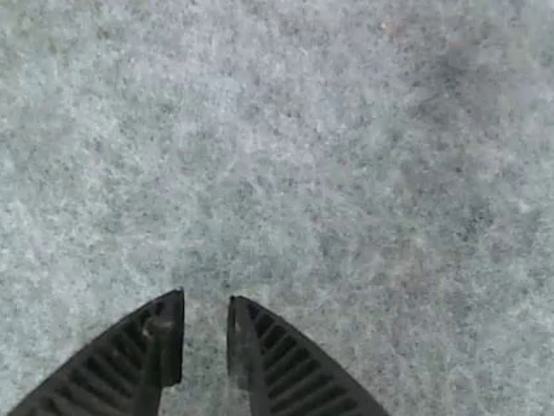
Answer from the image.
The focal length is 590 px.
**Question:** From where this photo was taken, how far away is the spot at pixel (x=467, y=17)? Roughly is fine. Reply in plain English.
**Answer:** The distance from the camera to the spot at pixel (x=467, y=17) is 19 cm.

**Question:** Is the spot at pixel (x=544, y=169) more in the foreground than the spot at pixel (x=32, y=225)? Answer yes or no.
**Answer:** No

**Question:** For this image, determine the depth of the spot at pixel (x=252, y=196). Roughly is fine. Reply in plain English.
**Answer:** The distance between the camera and the spot at pixel (x=252, y=196) comes out to 17 cm.

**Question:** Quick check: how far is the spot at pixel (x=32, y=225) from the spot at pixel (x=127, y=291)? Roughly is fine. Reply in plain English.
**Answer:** The 3D distance between the spot at pixel (x=32, y=225) and the spot at pixel (x=127, y=291) comes to 3 cm.

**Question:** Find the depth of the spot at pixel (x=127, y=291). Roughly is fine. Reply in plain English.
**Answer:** The spot at pixel (x=127, y=291) is at a depth of 17 cm.

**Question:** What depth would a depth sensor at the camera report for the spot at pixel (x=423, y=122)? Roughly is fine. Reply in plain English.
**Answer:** The spot at pixel (x=423, y=122) is at a depth of 19 cm.

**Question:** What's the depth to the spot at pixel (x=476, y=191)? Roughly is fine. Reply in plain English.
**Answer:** Relative to the camera, the spot at pixel (x=476, y=191) sits at a depth of 19 cm.

